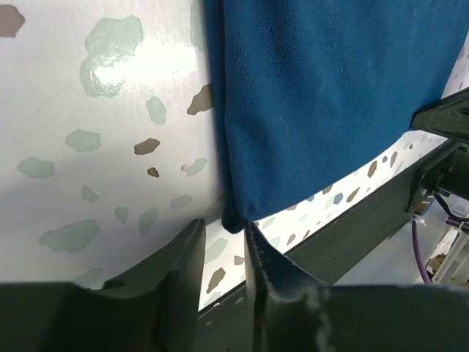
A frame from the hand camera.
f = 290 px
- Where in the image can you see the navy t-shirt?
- x=330, y=95
